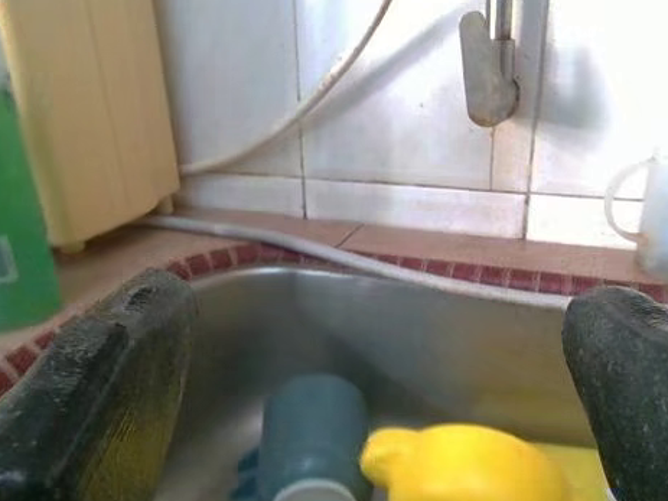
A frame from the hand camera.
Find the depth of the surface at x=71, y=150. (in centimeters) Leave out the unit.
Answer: 40.0
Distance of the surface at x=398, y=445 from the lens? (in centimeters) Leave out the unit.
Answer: 34.0
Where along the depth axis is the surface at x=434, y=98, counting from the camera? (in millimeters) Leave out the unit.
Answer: 447
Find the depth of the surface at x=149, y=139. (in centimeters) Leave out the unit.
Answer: 48.6
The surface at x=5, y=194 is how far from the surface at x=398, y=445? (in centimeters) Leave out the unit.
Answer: 26.4
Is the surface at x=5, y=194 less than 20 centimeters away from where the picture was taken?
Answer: No.
